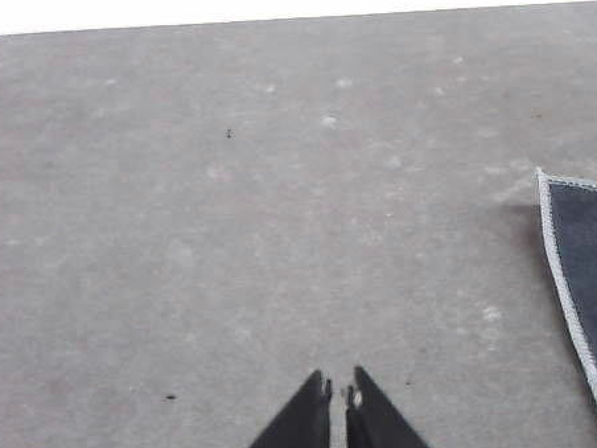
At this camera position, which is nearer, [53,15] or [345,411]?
[345,411]

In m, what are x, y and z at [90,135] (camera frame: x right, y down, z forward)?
(-0.160, -0.068, 0.480)

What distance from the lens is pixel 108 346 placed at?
0.289 metres

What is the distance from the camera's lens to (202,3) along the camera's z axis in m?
0.698

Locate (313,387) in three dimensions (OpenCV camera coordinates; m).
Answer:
(0.003, 0.031, 0.113)

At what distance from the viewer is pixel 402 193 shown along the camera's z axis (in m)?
0.383

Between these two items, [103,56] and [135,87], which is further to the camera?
[103,56]

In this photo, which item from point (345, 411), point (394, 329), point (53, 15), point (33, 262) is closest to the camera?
point (345, 411)

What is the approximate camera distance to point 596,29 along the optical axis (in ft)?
2.015

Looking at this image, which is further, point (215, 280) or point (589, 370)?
point (215, 280)

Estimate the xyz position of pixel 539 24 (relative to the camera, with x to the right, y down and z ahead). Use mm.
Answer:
(259, -214, 641)

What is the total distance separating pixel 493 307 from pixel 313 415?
21.3 centimetres

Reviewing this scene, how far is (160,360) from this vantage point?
28.0cm

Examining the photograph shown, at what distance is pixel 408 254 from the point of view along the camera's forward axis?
33.1 cm

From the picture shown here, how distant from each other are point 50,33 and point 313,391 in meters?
0.704

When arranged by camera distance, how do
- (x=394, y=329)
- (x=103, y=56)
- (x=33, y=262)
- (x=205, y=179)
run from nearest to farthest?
(x=394, y=329) < (x=33, y=262) < (x=205, y=179) < (x=103, y=56)

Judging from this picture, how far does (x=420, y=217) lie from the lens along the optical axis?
361mm

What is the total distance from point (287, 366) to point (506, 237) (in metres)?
0.153

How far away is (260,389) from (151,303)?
0.085 meters

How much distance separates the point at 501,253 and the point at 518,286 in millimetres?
29

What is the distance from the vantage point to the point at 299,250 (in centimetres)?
34.2

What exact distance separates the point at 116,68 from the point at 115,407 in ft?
1.389

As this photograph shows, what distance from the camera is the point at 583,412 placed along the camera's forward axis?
0.236m
